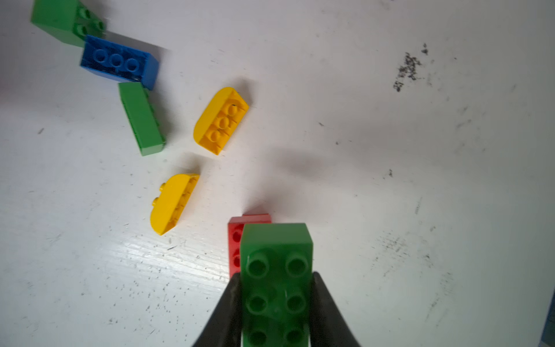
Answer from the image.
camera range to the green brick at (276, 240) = 3.3 in
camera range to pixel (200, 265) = 9.1 in
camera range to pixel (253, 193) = 9.2 in
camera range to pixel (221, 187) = 9.1 in
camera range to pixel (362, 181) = 9.6 in
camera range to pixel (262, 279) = 3.2 in
